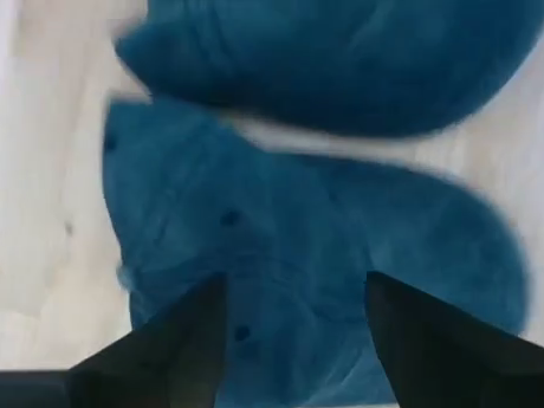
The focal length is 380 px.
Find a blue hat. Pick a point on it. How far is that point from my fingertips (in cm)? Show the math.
Where the fingertips would meet: pixel (291, 284), depth ~ 11.0 cm
Blue hat: pixel (356, 66), depth ~ 18.1 cm
Ahead = object depth - fingertip depth = 18.1 - 11.0 = 7.1 cm
Right of the fingertips ~ 3.7 cm
Down from the fingertips ~ -9.0 cm
Straight-line distance = sqrt(ahead**2 + right**2 + down**2) = sqrt(7.1**2 + 3.7**2 + (-9.0)**2) = 12.0 cm
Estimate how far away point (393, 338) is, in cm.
8.7
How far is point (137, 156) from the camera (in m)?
0.163
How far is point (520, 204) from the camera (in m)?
0.213
